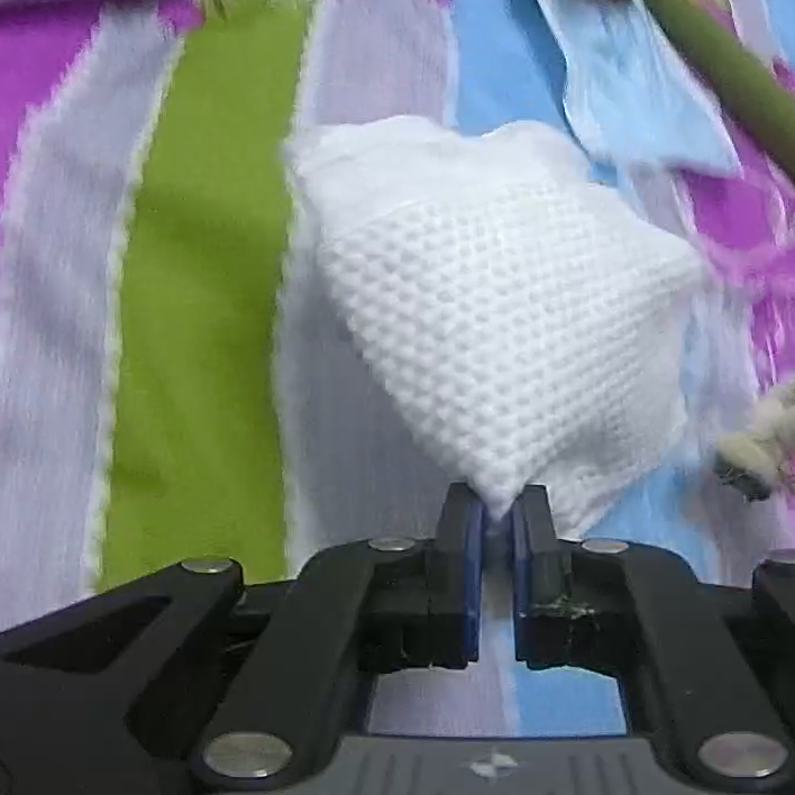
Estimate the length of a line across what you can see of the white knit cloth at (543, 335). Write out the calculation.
Real size ≈ 10.7 cm
Edge pixels: (322, 129), (667, 450)
Apparent size = √((667 - 322)² + (450 - 129)²) = 471 px
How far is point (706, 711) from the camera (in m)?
0.06
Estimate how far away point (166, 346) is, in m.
0.20
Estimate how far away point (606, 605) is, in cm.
9.9
